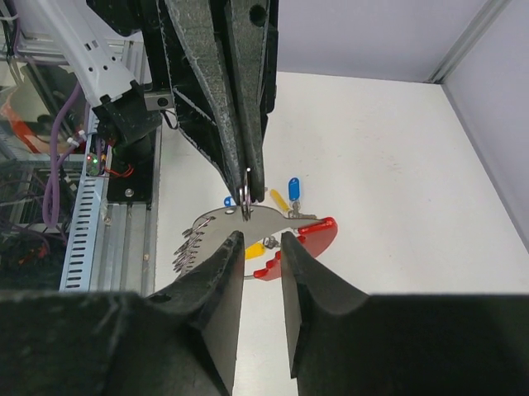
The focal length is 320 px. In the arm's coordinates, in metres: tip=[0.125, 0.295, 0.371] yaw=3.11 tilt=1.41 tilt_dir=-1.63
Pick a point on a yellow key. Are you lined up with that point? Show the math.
Yellow key: at (274, 194)
Going straight down, the gripper lands at: (218, 337)
Gap right in the picture ≈ 0.081 m
Gap up in the picture ≈ 0.242 m
Picture right, in the arm's axes = (cos(yaw), sin(yaw)) = (cos(3.11), sin(3.11)) = (-1.000, 0.032)
Picture up, in the arm's axes = (-sin(yaw), cos(yaw)) = (-0.032, -1.000)
Move = gap right · picture right + gap up · picture up = 0.081 · (-1.000, 0.032) + 0.242 · (-0.032, -1.000) = (-0.089, -0.239) m
New position = tip + move = (0.125, 0.295) + (-0.089, -0.239) = (0.036, 0.056) m
Distance to move = √((-0.089)² + (-0.239)²) = 0.255 m
Lined up (within 0.02 m)? 0.255 ≥ 0.02, so no
